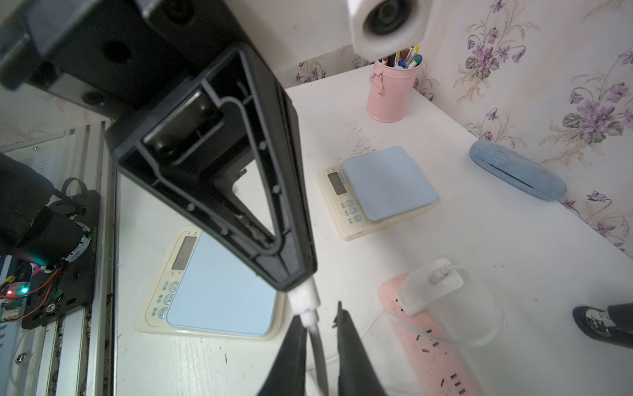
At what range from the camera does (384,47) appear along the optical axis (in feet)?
0.350

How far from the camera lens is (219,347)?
273 mm

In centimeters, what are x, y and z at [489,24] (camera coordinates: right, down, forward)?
(33.6, -31.6, 43.7)

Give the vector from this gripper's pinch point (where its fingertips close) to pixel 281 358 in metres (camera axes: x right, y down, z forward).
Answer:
(-0.012, -0.004, -0.027)

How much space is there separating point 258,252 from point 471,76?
0.607 metres

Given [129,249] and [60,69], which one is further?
[129,249]

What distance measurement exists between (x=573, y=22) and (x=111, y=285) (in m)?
0.785

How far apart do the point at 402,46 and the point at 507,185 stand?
448 millimetres

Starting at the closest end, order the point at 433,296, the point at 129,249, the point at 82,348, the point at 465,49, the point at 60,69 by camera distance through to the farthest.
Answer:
the point at 60,69 → the point at 433,296 → the point at 82,348 → the point at 129,249 → the point at 465,49

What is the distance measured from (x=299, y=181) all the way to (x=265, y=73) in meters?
0.041

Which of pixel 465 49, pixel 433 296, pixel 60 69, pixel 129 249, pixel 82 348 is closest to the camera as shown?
pixel 60 69

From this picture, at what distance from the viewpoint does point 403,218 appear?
0.368m

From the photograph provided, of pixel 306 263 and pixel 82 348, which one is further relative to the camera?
pixel 82 348

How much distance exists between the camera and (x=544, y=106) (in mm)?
401

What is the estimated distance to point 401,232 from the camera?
363mm

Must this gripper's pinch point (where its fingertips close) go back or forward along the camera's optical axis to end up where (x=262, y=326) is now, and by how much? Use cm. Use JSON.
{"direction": "forward", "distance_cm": 16.0}

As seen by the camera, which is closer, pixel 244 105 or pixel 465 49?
pixel 244 105

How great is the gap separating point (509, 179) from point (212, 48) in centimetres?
51.3

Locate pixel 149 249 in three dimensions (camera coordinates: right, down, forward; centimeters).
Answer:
(-26.1, 7.7, 34.2)

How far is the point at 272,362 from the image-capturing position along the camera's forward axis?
0.869 feet

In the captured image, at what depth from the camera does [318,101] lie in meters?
0.564

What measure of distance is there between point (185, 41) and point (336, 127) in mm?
461

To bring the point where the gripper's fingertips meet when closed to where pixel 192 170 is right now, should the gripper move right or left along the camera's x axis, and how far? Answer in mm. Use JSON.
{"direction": "left", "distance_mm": 54}

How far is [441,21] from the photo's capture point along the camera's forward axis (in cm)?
51.1

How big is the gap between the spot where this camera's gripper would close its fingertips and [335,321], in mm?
219

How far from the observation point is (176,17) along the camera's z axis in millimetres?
64

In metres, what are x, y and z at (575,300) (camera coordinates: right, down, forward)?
(0.357, 0.134, 0.307)
